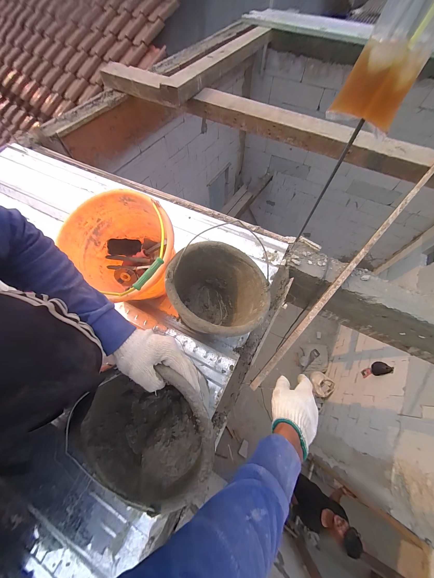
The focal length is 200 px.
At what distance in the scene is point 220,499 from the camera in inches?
9.75

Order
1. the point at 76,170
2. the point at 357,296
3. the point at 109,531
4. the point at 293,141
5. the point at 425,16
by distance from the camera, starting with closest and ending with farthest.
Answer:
the point at 425,16 → the point at 109,531 → the point at 357,296 → the point at 76,170 → the point at 293,141

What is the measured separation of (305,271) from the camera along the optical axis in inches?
27.74

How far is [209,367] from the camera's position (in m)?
0.521

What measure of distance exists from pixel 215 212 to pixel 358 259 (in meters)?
0.561

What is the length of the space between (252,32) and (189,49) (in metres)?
0.486

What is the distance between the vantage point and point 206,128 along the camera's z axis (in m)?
2.006

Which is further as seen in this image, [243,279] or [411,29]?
[243,279]

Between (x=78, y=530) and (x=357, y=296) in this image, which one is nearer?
(x=78, y=530)

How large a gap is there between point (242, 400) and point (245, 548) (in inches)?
33.16

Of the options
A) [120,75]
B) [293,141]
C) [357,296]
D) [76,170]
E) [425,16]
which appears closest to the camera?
[425,16]

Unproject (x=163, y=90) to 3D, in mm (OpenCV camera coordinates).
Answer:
(-279, -1046, 1036)

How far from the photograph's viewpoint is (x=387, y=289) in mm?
668

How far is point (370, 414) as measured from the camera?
2.022m

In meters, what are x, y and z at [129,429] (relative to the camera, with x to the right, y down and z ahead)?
(-0.193, 0.309, 0.434)

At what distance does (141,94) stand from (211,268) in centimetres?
140.3

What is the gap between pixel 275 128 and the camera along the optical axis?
1076 mm

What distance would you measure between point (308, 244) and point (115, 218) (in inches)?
25.97

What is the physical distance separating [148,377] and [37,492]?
0.384 m

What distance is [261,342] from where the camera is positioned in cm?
58.8

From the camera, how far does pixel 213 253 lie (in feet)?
1.853

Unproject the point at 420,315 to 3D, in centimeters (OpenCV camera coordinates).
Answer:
(63.5, 8.1, 61.5)

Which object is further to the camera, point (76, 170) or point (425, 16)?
point (76, 170)
